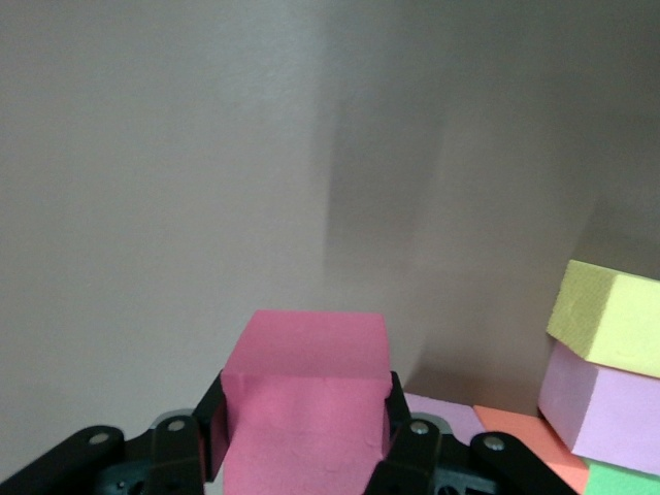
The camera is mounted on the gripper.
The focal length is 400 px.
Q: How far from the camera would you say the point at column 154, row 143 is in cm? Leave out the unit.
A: 29.1
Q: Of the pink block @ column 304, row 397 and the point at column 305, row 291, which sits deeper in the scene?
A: point at column 305, row 291
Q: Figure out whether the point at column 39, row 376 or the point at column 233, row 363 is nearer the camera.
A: point at column 233, row 363
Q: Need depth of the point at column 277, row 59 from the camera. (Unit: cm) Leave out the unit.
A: 28.2
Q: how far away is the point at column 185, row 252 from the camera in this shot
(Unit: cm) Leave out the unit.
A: 30.3
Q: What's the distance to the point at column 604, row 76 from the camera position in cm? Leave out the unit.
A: 28.0
